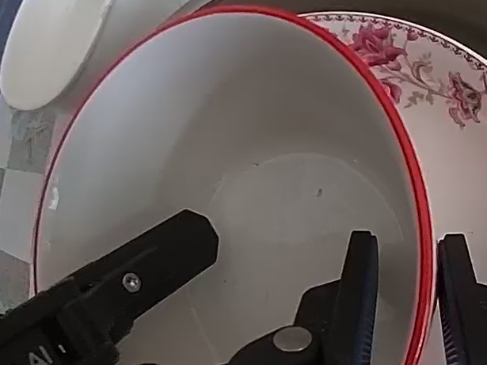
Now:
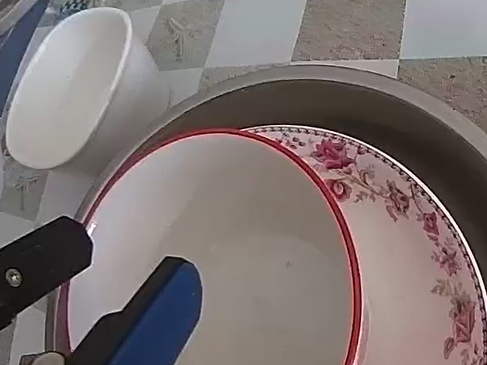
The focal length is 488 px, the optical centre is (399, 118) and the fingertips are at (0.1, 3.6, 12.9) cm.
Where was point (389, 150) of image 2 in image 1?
[450, 32]
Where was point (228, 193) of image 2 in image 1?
[246, 100]
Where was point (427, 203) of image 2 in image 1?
out of view
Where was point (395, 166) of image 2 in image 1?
[460, 51]
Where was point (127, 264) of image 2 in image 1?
[118, 199]
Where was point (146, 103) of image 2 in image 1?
[149, 17]
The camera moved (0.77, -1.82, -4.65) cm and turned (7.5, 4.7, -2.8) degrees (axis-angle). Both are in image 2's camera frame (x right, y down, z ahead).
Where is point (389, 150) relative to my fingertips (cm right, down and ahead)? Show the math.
Match in image 1: (450, 32)
Lens distortion: small
Without the rotation = (450, 32) rotated by (-7.5, -4.7, 2.8) degrees = (412, 99)
Disparity in y = 99 − 150 = -51 px
Pixels from centre = 99 − 118 = -19 px
Depth = (focal length × move down − pixels from centre × move ahead) / disparity = (488 × (-1.82) − (-19) × (-4.65)) / (-51) = (-888.16 − 88.35) / (-51) = -976.51 / (-51) = 19.1 cm
Right of the camera = (x − centre x) × depth / focal length = (389 − 399) × 19.1 / 488 = -0.4 cm
Down from the camera = (y − centre y) × depth / focal length = (150 − 118) × 19.1 / 488 = 1.3 cm
Offset = (right, down, depth) − fingertips = (-0.4, 1.3, 19.1) − (0.1, 3.6, 12.9) = (-0.5, -2.3, 6.2) cm
Between the fingers? no
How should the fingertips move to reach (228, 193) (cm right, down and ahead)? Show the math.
Match in image 1: (246, 100)
Lens distortion: too large to triangulate
Depth by eye ≈ 17.9 cm
Right of the camera ≈ -6.6 cm
Down from the camera ≈ 2.9 cm
Offset = (right, down, depth) − fingertips = (-6.6, 2.9, 17.9) − (0.1, 3.6, 12.9) = (-6.7, -0.7, 5.0) cm
Between the fingers? no
